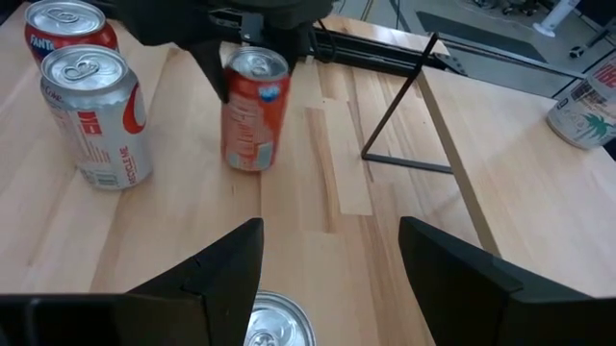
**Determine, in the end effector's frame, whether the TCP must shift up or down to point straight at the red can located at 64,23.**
up

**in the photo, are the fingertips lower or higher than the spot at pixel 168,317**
higher

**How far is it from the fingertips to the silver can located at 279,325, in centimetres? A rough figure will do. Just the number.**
8

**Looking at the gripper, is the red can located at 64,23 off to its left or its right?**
left

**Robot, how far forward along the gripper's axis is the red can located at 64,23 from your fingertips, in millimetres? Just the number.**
181

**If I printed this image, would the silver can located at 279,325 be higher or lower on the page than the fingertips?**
lower

